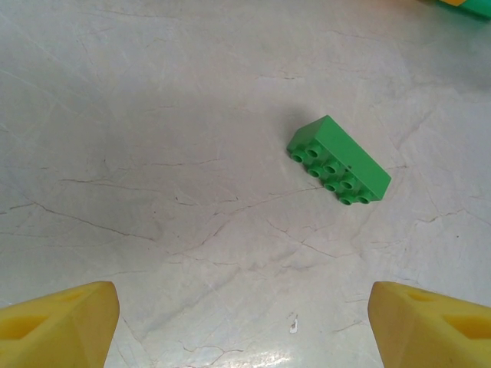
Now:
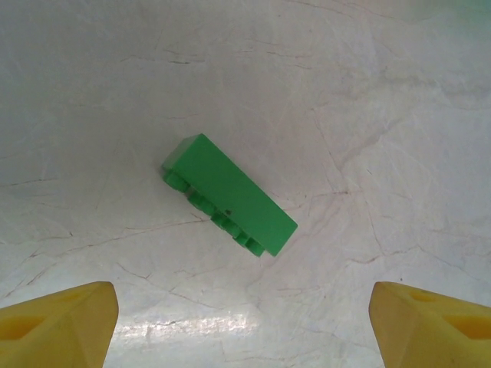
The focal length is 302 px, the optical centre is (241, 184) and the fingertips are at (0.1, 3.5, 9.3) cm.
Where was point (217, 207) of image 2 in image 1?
[342, 163]
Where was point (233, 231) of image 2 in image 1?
[350, 183]
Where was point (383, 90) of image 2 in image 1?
[415, 91]
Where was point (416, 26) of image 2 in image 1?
[428, 46]
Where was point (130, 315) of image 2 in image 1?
[277, 261]
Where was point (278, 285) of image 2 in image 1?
[372, 239]
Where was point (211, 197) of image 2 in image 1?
[338, 156]
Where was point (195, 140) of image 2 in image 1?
[323, 120]
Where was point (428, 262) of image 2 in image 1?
[474, 222]
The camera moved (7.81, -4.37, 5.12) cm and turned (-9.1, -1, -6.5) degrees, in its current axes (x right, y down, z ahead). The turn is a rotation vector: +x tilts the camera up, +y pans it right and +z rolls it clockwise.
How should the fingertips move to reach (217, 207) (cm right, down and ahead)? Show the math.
In image 1: (342, 163)
Lens distortion: small
Without the rotation = (342, 163) rotated by (9.1, 1, 6.5) degrees = (355, 126)
Shift in x = 355 - 217 = 138 px
Pixels from centre = 355 - 241 = 114 px
Depth = (focal length * move right - pixels from centre * move ahead) / shift = (302 * 7.81 - 114 * 5.12) / 138 = (2358.62 - 583.68) / 138 = 1774.94 / 138 = 12.9 cm
Right of the camera = (x - centre x) * depth / focal length = (217 - 241) * 12.9 / 302 = -1.0 cm
Down from the camera = (y - centre y) * depth / focal length = (207 - 184) * 12.9 / 302 = 1.0 cm
Offset = (right, down, depth) - fingertips = (-1.0, 1.0, 12.9) - (0.1, 3.5, 9.3) = (-1.1, -2.5, 3.6) cm
Is that point where the fingertips would close? no
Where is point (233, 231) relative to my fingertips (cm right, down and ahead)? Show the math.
In image 1: (350, 183)
Lens distortion: small
Without the rotation = (350, 183) rotated by (9.1, 1, 6.5) degrees = (359, 148)
Shift in x = 359 - 233 = 126 px
Pixels from centre = 359 - 241 = 118 px
Depth = (focal length * move right - pixels from centre * move ahead) / shift = (302 * 7.81 - 118 * 5.12) / 126 = (2358.62 - 604.16) / 126 = 1754.46 / 126 = 13.9 cm
Right of the camera = (x - centre x) * depth / focal length = (233 - 241) * 13.9 / 302 = -0.4 cm
Down from the camera = (y - centre y) * depth / focal length = (231 - 184) * 13.9 / 302 = 2.2 cm
Offset = (right, down, depth) - fingertips = (-0.4, 2.2, 13.9) - (0.1, 3.5, 9.3) = (-0.5, -1.3, 4.6) cm
Is that point where the fingertips would close? no
